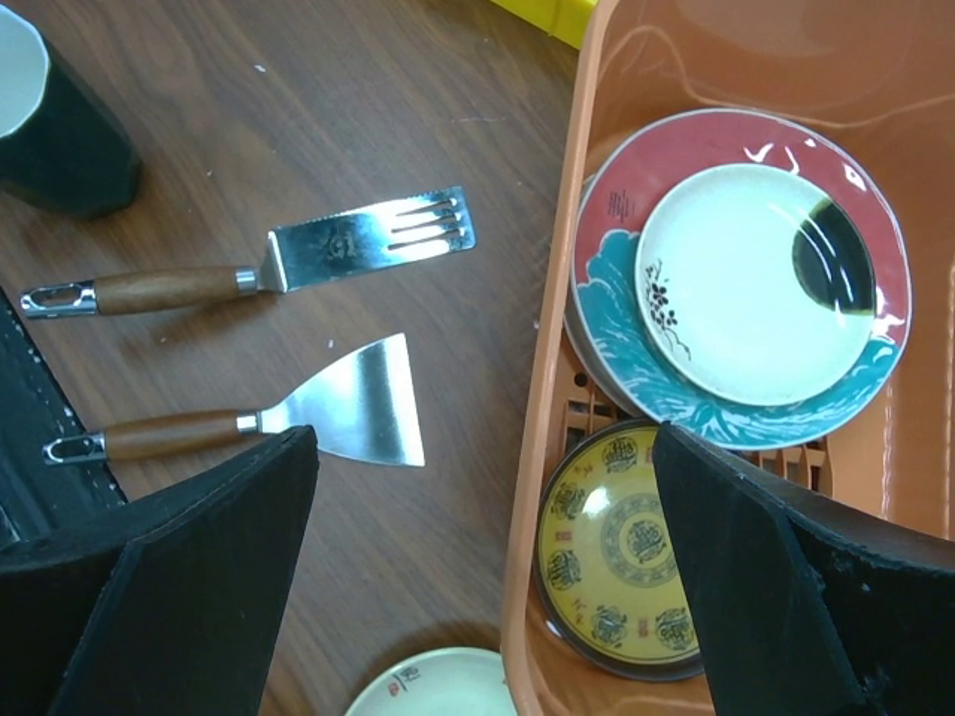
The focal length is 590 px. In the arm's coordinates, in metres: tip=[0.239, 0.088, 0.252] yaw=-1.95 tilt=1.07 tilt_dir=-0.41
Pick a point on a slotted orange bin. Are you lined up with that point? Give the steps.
Slotted orange bin: pixel (857, 70)
Spot straight below the gripper: (461, 463)
Offset right in the image ≈ 0.217 m
Offset up in the image ≈ 0.217 m
Image right, in the arm's axes = (cos(yaw), sin(yaw)) = (cos(-1.95), sin(-1.95)) = (-0.370, -0.929)
Image up, in the arm's axes = (-sin(yaw), cos(yaw)) = (0.929, -0.370)
Move = offset right × image right + offset up × image up = 0.217 × (-0.370, -0.929) + 0.217 × (0.929, -0.370) = (0.121, -0.282) m
New position = tip + move = (0.239, 0.088) + (0.121, -0.282) = (0.360, -0.194) m
Distance to move = √(0.121² + (-0.282)²) = 0.307 m
Lined up (within 0.02 m)? 0.307 ≥ 0.02, so no
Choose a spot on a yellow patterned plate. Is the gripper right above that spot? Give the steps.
Yellow patterned plate: pixel (605, 566)
Spot straight below the gripper: (461, 463)
Offset right in the image ≈ 0.084 m
Offset up in the image ≈ -0.060 m
Image right, in the arm's axes = (cos(yaw), sin(yaw)) = (cos(-1.95), sin(-1.95)) = (-0.370, -0.929)
Image up, in the arm's axes = (-sin(yaw), cos(yaw)) = (0.929, -0.370)
Move = offset right × image right + offset up × image up = 0.084 × (-0.370, -0.929) + (-0.060) × (0.929, -0.370) = (-0.087, -0.056) m
New position = tip + move = (0.239, 0.088) + (-0.087, -0.056) = (0.152, 0.032) m
Distance to move = √((-0.087)² + (-0.056)²) = 0.103 m
Lined up (within 0.02 m)? 0.103 ≥ 0.02, so no
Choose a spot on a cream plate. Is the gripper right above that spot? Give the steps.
Cream plate: pixel (757, 284)
Spot straight below the gripper: (461, 463)
Offset right in the image ≈ 0.180 m
Offset up in the image ≈ 0.110 m
Image right, in the arm's axes = (cos(yaw), sin(yaw)) = (cos(-1.95), sin(-1.95)) = (-0.370, -0.929)
Image up, in the arm's axes = (-sin(yaw), cos(yaw)) = (0.929, -0.370)
Move = offset right × image right + offset up × image up = 0.180 × (-0.370, -0.929) + 0.110 × (0.929, -0.370) = (0.036, -0.208) m
New position = tip + move = (0.239, 0.088) + (0.036, -0.208) = (0.275, -0.120) m
Distance to move = √(0.036² + (-0.208)²) = 0.211 m
Lined up (within 0.02 m)? 0.211 ≥ 0.02, so no
